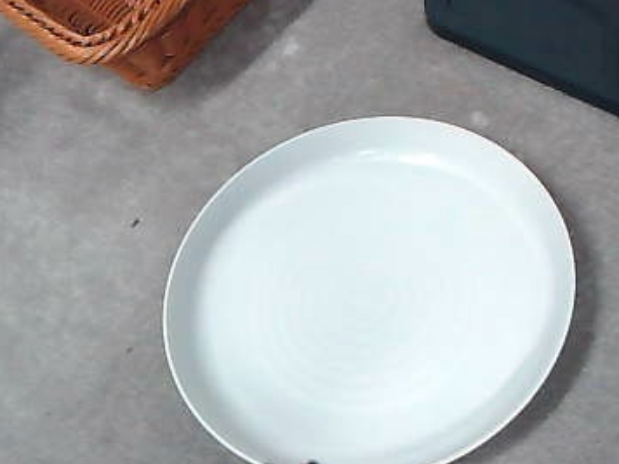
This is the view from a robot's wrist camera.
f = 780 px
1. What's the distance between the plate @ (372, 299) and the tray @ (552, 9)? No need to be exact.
Measured point to point, the plate @ (372, 299) and the tray @ (552, 9) are 0.19 m apart.
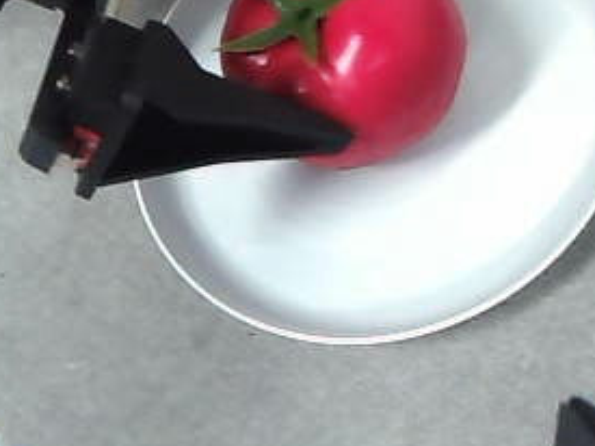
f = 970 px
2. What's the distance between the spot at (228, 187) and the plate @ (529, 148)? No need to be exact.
Measured point to point, the spot at (228, 187) and the plate @ (529, 148) are 0.11 m apart.
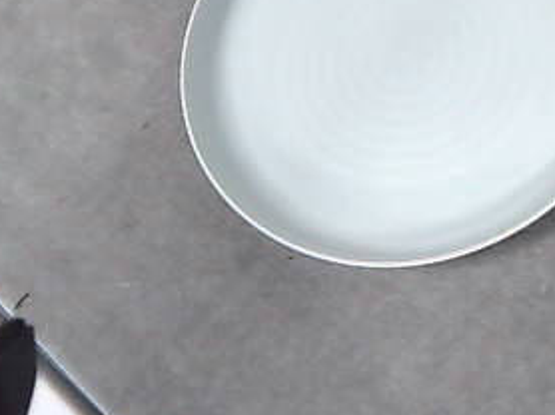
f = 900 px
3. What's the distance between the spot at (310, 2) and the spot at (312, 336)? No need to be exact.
Measured point to point, the spot at (310, 2) and the spot at (312, 336) are 0.14 m apart.
